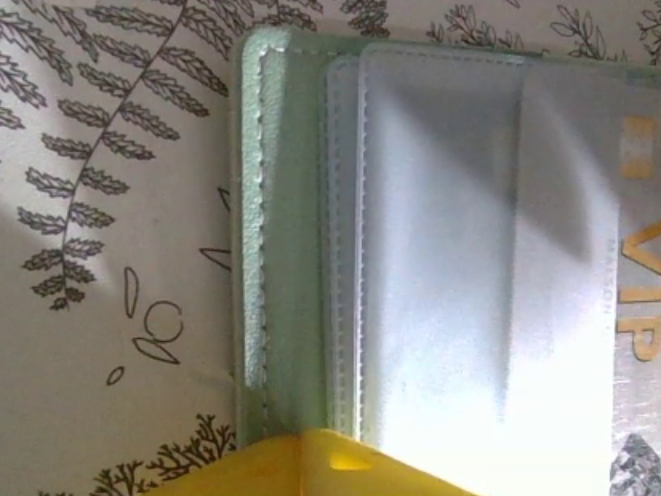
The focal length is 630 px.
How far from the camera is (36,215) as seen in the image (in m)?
0.08

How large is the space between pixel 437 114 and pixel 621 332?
5.5 centimetres

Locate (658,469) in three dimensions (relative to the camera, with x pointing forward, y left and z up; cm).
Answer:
(12.5, -6.4, -4.3)

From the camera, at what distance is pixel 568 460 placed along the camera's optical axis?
11.5 cm

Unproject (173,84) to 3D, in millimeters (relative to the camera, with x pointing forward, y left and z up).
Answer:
(87, 22, 23)

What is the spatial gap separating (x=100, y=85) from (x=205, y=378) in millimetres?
44

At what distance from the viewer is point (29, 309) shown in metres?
0.08

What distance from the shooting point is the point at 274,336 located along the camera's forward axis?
9.2 cm

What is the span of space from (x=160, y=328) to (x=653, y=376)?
93 mm

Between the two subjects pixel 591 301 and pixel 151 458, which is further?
pixel 591 301

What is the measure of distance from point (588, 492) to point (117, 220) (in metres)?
0.10

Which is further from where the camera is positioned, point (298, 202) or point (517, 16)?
point (517, 16)

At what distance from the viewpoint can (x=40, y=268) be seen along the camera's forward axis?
0.262ft

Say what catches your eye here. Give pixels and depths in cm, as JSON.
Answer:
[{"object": "glossy pale cloth", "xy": [13, 92], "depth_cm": 7.7}, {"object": "card holder", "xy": [431, 252], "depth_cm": 9.8}]

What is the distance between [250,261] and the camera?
3.56 inches

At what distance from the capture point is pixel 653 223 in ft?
0.39

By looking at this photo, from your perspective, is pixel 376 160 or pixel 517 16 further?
pixel 517 16

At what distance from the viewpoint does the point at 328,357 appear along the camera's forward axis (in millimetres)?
94
